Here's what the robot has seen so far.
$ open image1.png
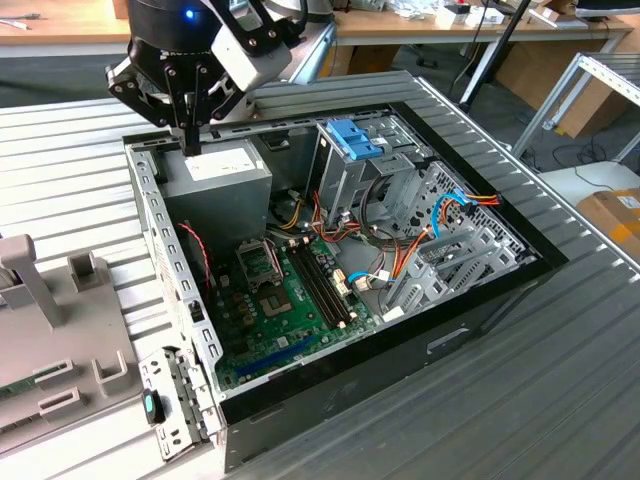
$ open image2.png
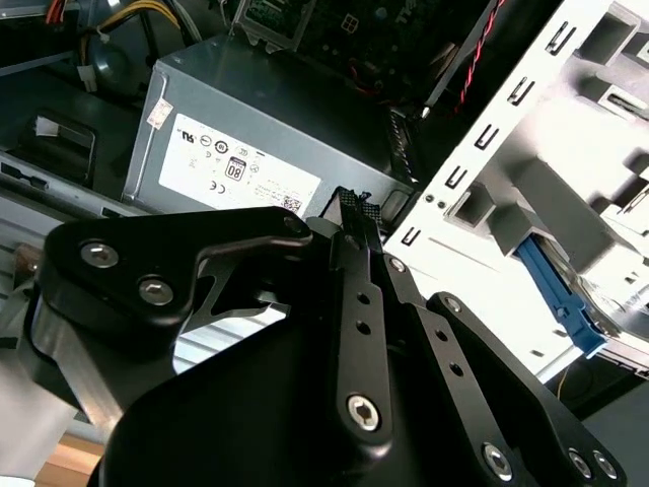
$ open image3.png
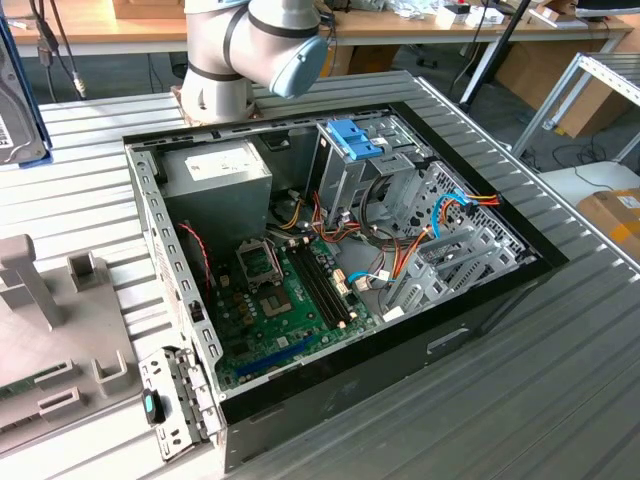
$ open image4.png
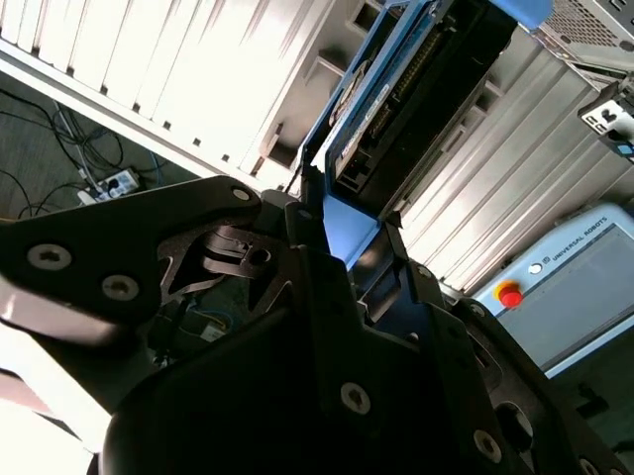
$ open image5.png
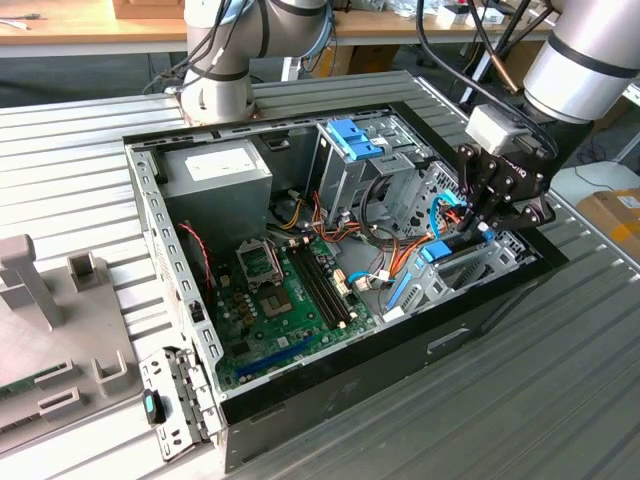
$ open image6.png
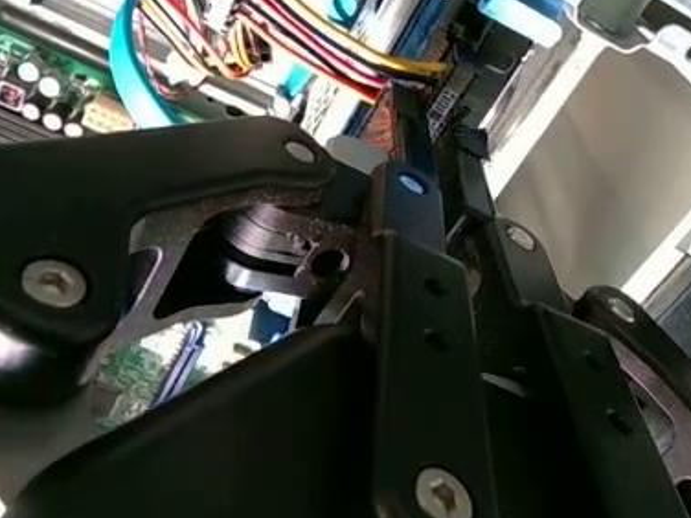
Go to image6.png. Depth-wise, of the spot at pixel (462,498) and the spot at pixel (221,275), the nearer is the spot at pixel (462,498).
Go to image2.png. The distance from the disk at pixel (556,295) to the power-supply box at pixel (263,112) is 25.1 centimetres.
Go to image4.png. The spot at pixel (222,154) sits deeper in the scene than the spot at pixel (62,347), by 43.1 centimetres.
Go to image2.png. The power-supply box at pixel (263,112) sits 19.2 centimetres from the camera.
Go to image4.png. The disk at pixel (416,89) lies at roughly 12.4 centimetres from the camera.
